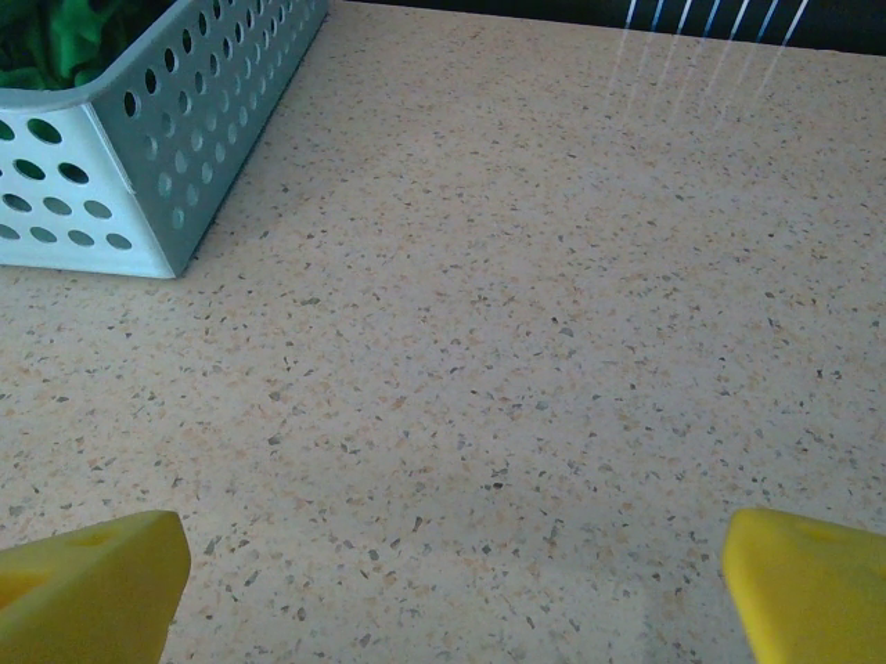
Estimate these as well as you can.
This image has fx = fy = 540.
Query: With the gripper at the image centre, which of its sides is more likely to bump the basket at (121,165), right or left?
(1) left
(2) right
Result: 1
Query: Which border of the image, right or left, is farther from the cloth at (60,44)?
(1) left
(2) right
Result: 2
